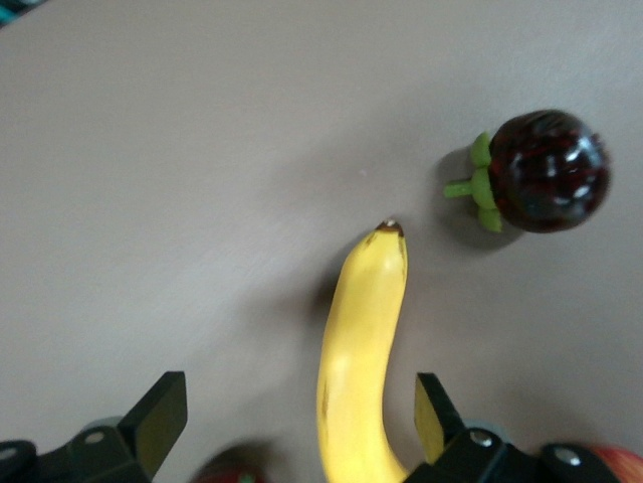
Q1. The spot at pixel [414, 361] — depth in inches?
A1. 9.5

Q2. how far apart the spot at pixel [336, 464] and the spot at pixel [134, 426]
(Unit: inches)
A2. 4.9

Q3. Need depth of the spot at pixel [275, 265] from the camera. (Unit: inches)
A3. 9.4

